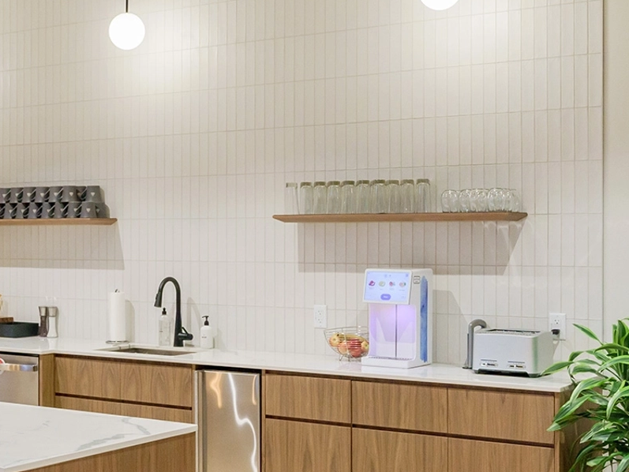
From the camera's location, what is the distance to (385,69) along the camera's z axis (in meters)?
5.66

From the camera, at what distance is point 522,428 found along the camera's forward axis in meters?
4.74

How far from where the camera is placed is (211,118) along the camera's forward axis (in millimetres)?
6143

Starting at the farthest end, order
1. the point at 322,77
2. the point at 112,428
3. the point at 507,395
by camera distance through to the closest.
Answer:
the point at 322,77 → the point at 507,395 → the point at 112,428

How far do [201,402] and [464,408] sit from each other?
1348mm

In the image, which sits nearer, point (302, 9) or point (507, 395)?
point (507, 395)

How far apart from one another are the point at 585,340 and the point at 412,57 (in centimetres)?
158

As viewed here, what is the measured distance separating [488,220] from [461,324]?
1.78 feet

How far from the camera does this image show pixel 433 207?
550cm

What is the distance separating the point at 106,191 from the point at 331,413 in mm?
2189

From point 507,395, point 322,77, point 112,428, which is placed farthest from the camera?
point 322,77

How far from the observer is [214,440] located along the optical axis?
544cm

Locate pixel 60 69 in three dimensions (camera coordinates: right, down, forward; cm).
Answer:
(-157, -104, 667)

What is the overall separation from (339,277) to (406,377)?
3.15 ft

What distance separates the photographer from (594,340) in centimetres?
509

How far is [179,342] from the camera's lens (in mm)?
6116

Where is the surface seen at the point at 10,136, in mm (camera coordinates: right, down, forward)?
(-1945, -648, 6860)

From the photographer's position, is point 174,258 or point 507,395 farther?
point 174,258

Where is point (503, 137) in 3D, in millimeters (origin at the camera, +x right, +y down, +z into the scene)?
(861, -457, 5397)

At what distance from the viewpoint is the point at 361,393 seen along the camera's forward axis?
5.04 metres

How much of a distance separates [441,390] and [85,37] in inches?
125

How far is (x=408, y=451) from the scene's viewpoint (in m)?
4.95

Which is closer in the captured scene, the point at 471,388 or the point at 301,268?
the point at 471,388
